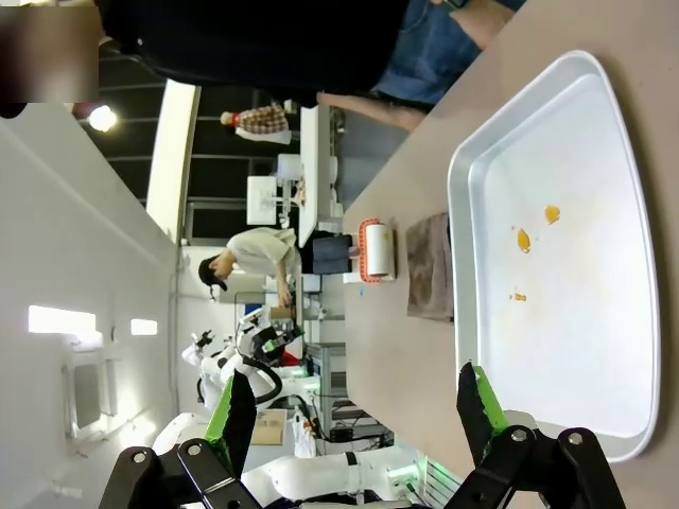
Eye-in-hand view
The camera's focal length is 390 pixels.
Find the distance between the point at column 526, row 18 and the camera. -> It's about 0.376m away.
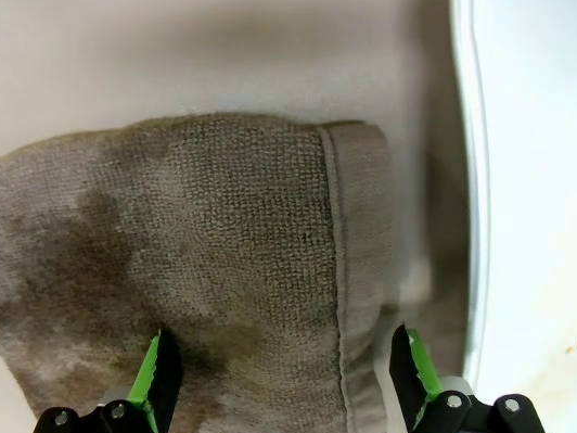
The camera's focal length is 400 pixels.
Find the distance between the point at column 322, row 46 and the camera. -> It's about 0.113m away.
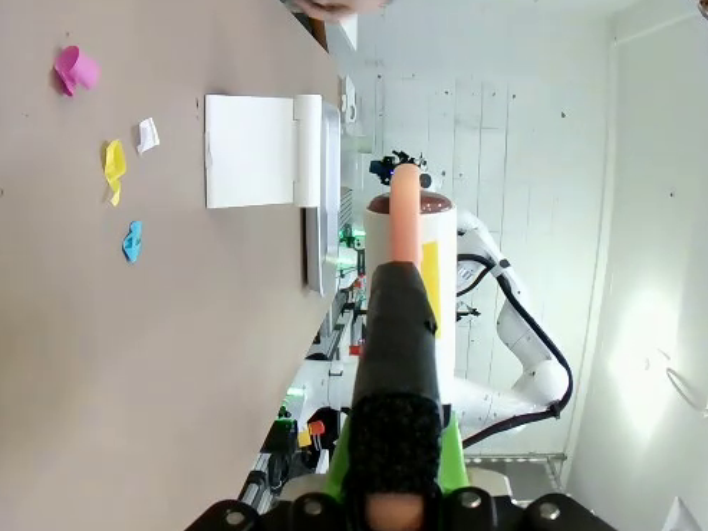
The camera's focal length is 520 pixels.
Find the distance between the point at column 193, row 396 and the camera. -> It's about 0.435m away.
